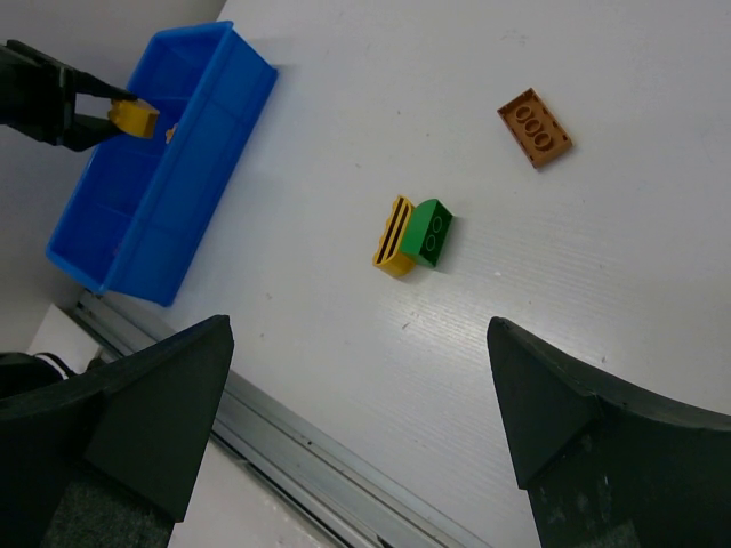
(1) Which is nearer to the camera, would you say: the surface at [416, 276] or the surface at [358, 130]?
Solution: The surface at [416, 276] is closer to the camera.
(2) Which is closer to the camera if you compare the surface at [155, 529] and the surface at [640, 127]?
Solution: Pretty sure it's the surface at [155, 529].
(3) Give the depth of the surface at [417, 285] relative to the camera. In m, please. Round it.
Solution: I'd say 0.37 m.
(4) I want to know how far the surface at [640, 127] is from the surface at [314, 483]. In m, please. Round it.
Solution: Close to 0.37 m.
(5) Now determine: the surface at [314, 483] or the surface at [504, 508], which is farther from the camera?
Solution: The surface at [314, 483].
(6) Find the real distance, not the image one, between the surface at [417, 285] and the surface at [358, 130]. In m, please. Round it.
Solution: It's about 0.19 m.
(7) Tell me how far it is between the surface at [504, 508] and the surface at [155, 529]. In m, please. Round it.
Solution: Roughly 0.24 m in a straight line.
